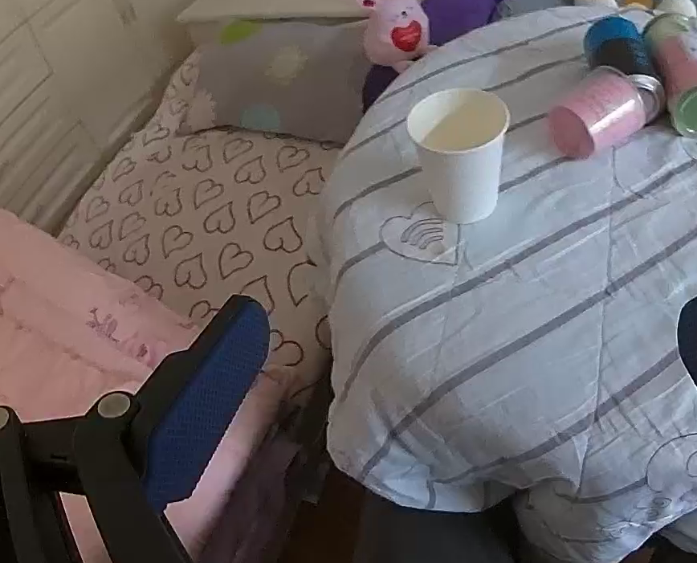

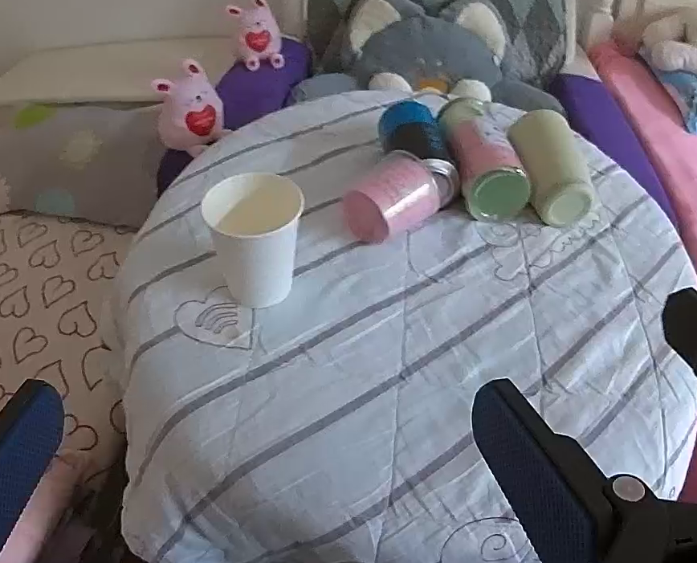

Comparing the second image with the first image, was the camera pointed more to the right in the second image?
yes

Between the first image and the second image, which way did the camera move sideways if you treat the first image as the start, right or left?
right

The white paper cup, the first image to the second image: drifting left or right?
left

